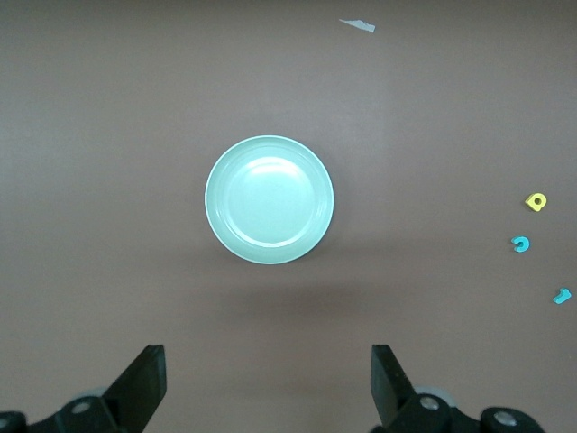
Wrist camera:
Input: Checking: how far is the spot at pixel [141, 21] from the spot at pixel [150, 307] in m?
Output: 0.459 m
Input: Checking: how far is the spot at pixel [561, 261] from the spot at pixel [352, 14] in m?
Output: 0.506 m
Input: Checking: how far is the spot at pixel [46, 267] from the spot at pixel [393, 78] in m?
Output: 0.649 m
